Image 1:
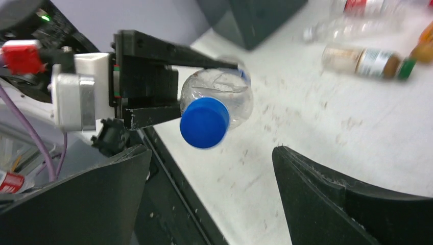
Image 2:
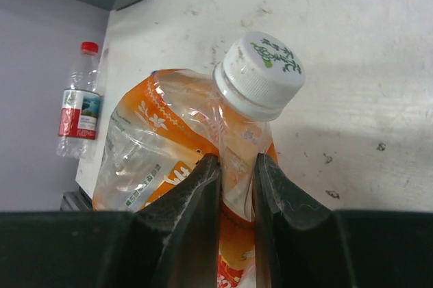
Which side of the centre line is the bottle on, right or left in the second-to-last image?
right
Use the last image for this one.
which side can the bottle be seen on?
left
